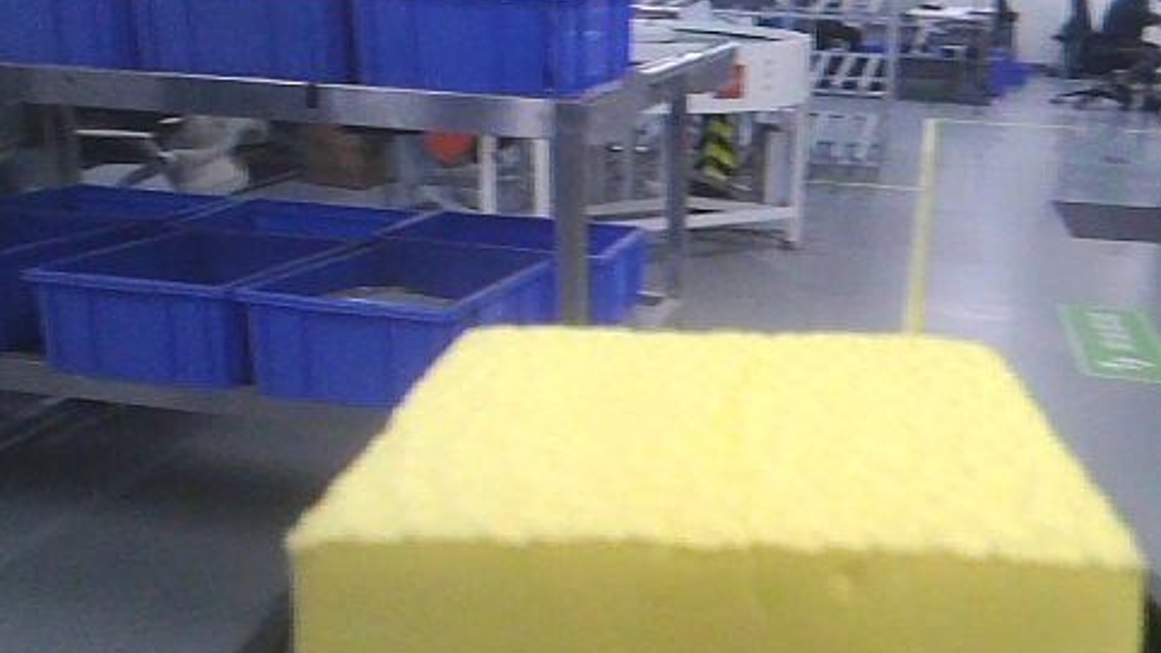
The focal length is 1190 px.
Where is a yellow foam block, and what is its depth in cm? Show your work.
Position in the image: (714, 622)
Endpoints: (295, 630), (1142, 630)
Apparent size = 1142 - 295 = 847 px
True size ~ 5.1 cm
Depth = focal length * true size / apparent size = 1190 * 5.1 / 847 = 7.2 cm
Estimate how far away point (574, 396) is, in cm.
8.9
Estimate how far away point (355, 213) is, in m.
2.45
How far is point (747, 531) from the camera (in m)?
0.07
